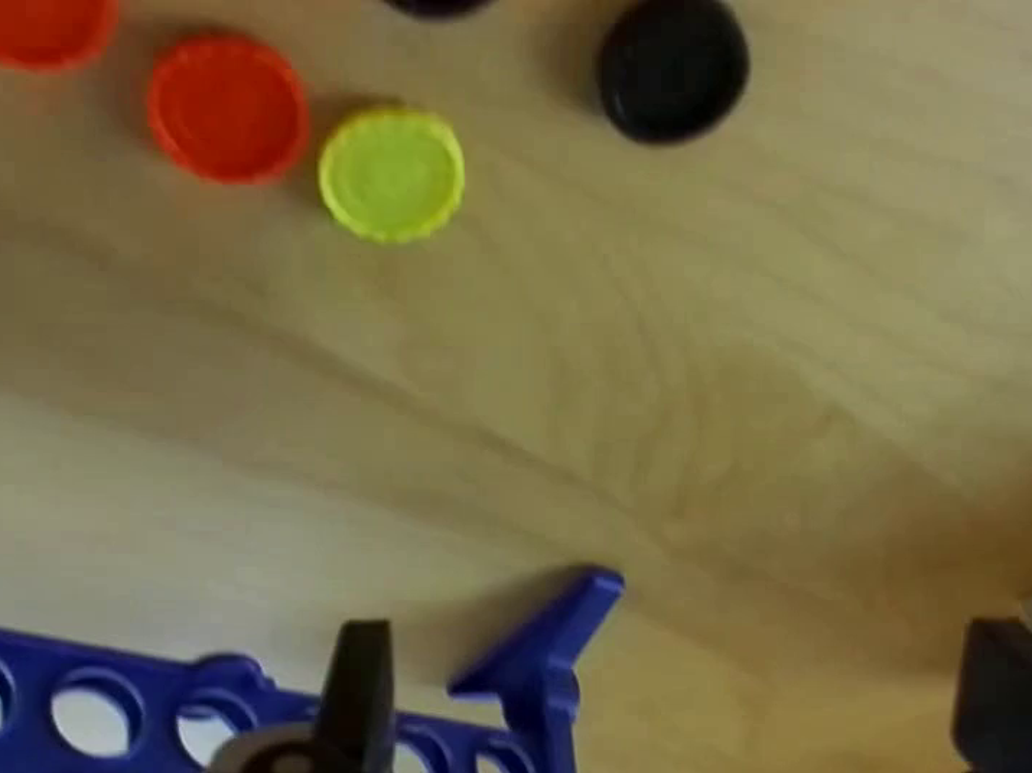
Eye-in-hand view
- How far is the yellow disc located at (390, 175) from me, looking through this camera?
- 23.2 centimeters
- Quick check: width of the yellow disc located at (390, 175)?
- 3.2 centimeters
